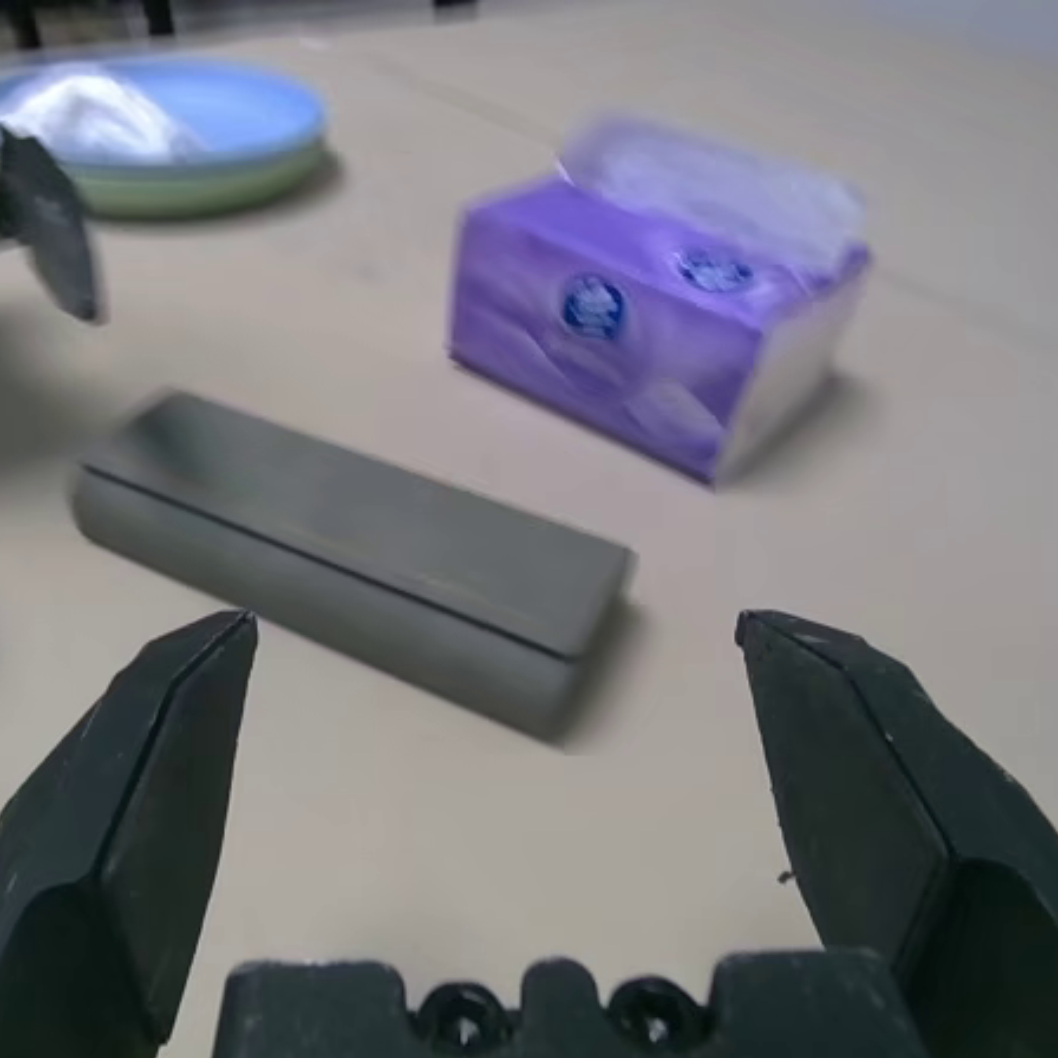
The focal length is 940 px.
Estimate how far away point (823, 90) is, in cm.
80.3
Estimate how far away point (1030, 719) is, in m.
0.25
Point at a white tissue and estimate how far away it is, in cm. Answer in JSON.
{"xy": [778, 211], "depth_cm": 31.6}
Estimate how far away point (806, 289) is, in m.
0.30
